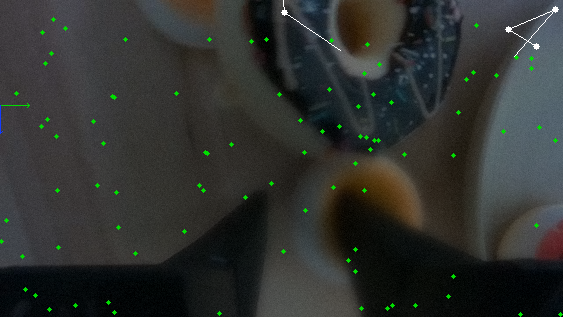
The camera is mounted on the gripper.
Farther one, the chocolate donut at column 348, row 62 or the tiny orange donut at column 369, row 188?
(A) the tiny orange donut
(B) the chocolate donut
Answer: (A) the tiny orange donut
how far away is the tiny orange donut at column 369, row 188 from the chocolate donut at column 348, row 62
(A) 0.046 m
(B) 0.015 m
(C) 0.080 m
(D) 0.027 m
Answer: (A) 0.046 m
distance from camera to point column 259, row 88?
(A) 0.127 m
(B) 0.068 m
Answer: (B) 0.068 m
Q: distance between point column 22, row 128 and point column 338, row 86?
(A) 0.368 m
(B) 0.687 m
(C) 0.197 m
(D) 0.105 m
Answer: (D) 0.105 m
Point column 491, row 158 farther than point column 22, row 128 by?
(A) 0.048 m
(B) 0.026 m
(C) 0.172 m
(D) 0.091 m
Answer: (B) 0.026 m
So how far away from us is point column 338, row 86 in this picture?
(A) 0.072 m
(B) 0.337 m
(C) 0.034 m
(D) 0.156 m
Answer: (A) 0.072 m
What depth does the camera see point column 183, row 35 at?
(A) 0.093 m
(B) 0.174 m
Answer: (A) 0.093 m
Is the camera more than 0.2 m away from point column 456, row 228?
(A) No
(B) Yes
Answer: (A) No
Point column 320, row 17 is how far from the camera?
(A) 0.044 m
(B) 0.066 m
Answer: (B) 0.066 m
